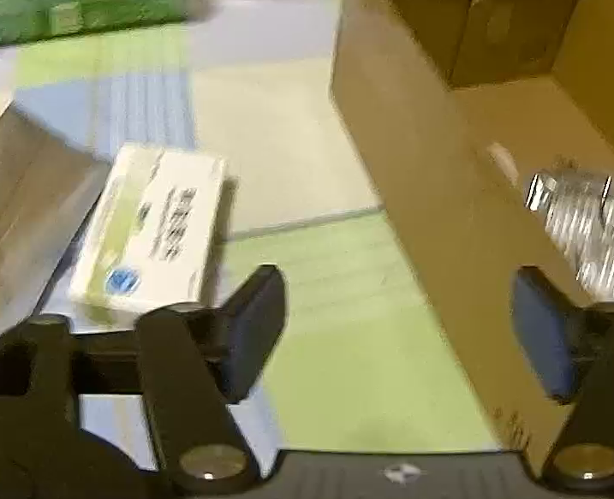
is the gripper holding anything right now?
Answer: no, nothing between its jaws
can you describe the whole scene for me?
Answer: a black gripper with open jaws is at the bottom of a slightly blurry view, above a surface patterned in green, blue and cream patches. on the left there's a small white and green box with dark printing and a blue round mark, next to something brownish and shiny, with a bit of something green at the top left. on the right is an open brown cardboard box with something clear and shiny inside.
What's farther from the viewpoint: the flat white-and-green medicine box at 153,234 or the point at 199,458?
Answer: flat white-and-green medicine box at 153,234
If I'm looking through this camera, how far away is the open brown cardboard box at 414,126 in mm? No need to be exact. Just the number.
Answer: 337
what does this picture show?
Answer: a gripper's open jaws over a patchwork-patterned surface, with a small white and green box on the left and an open cardboard box on the right.
